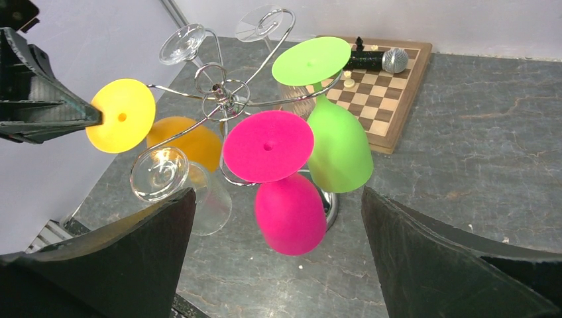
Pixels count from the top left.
1. How far off is the pink bowl located at <289, 208> from the hand's fingertips?
137 mm
